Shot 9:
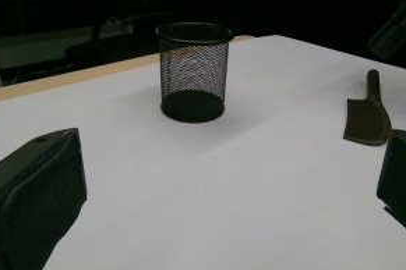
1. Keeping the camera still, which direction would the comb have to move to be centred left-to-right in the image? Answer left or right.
left
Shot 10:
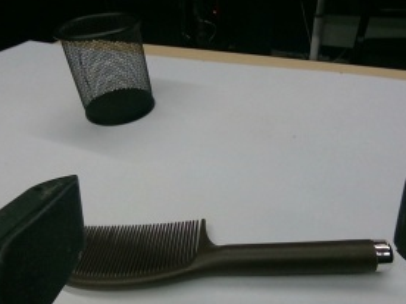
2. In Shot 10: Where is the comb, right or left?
left
